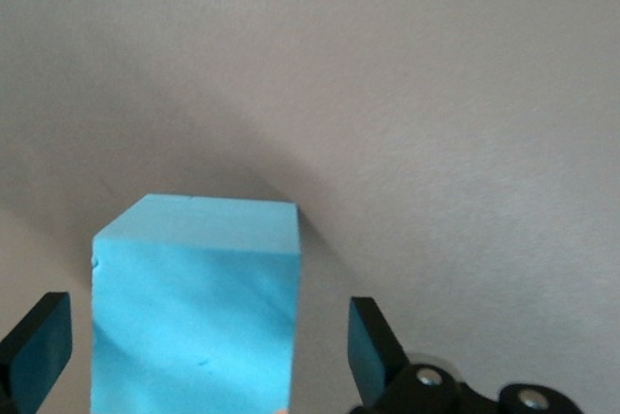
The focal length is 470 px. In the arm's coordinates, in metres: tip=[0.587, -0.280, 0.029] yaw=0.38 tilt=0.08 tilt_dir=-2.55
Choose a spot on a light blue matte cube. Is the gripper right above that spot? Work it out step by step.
Light blue matte cube: at (193, 305)
Where the gripper would land: (210, 319)
Error right in the image ≈ -0.001 m
Error up in the image ≈ 0.017 m
Image right, in the arm's axes = (cos(yaw), sin(yaw)) = (cos(0.38), sin(0.38)) = (0.929, 0.371)
Image up, in the arm's axes = (-sin(yaw), cos(yaw)) = (-0.371, 0.929)
Move = error right · image right + error up · image up = -0.001 · (0.929, 0.371) + 0.017 · (-0.371, 0.929) = (-0.007, 0.015) m
New position = tip + move = (0.587, -0.280) + (-0.007, 0.015) = (0.580, -0.265) m
Length of the move = √((-0.007)² + 0.015²) = 0.017 m
Lined up (within 0.02 m)? 0.017 < 0.02, so yes
